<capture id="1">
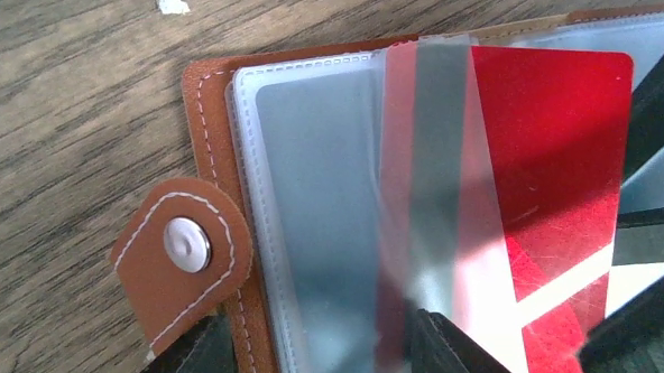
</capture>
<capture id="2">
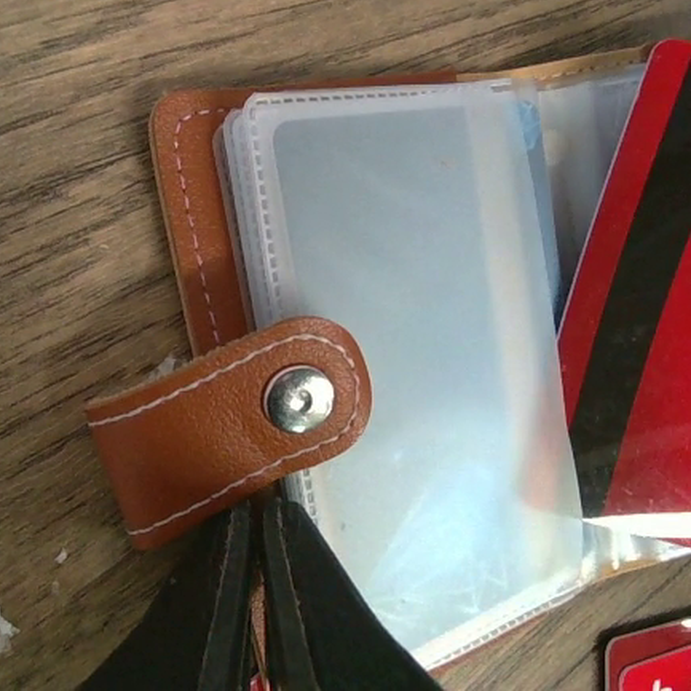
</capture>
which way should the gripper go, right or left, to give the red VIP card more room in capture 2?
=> Left
